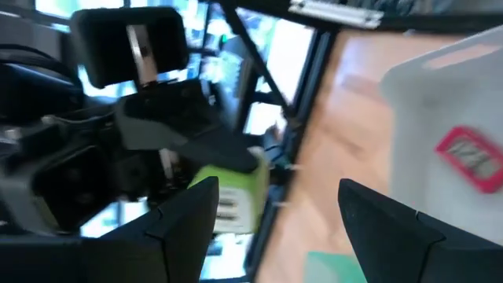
### What forward distance along the tool axis separates the fingertips from the flat red rectangle located at (470, 156)? [cm]
13.0 cm.

### In this wrist-cam shot, is the flat red rectangle located at (470, 156) on the left or the right side of the fingers?
Right.

